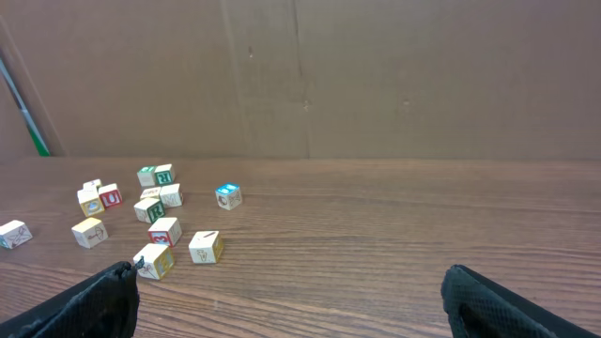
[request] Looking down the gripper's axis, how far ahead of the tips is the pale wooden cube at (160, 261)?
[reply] 213mm
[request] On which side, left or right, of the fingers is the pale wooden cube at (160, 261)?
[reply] left
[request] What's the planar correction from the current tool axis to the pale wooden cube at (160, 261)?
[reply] left: 167mm / down: 184mm
